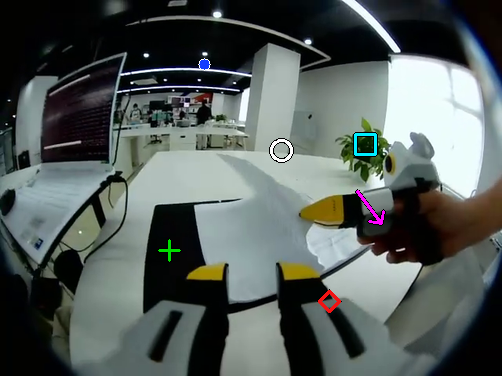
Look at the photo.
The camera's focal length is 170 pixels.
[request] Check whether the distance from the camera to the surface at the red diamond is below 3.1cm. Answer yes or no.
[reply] no
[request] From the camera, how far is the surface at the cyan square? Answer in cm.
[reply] around 80.1cm
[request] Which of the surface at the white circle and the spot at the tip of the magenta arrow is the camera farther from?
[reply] the surface at the white circle
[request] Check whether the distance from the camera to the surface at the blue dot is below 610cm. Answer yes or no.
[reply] yes
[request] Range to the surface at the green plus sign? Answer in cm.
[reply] around 26.7cm
